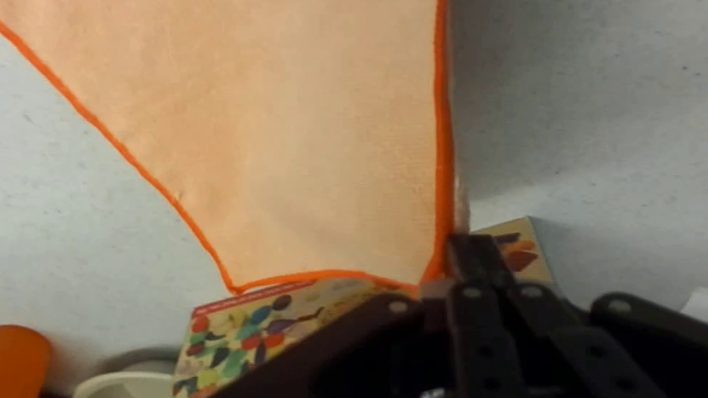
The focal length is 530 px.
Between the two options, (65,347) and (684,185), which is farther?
(65,347)

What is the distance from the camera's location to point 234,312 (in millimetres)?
415

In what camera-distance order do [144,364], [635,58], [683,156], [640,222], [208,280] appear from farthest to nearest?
1. [144,364]
2. [208,280]
3. [640,222]
4. [683,156]
5. [635,58]

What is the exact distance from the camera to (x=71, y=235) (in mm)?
395

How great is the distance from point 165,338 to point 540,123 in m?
0.36

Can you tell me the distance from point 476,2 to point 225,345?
28.6 cm

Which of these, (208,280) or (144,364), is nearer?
(208,280)

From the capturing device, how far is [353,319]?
11.6 cm

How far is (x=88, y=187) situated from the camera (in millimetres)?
366

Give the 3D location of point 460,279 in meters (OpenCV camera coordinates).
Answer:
(0.028, 0.021, 0.139)

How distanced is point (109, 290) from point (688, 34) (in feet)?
1.45

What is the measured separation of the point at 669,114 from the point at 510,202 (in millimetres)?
112

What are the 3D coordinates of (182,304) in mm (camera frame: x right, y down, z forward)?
(-142, 88, 442)

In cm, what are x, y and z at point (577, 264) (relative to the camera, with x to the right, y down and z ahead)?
(17.6, 5.1, 41.1)

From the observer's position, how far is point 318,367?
0.10 m

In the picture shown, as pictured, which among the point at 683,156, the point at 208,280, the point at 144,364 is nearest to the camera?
the point at 683,156

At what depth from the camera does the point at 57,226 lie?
389 millimetres

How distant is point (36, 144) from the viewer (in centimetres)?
34.7

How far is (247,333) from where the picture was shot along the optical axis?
1.274ft

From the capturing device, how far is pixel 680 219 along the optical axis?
1.251ft

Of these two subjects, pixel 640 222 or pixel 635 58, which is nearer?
pixel 635 58

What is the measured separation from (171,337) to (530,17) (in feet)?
1.26

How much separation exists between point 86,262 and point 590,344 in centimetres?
40.1
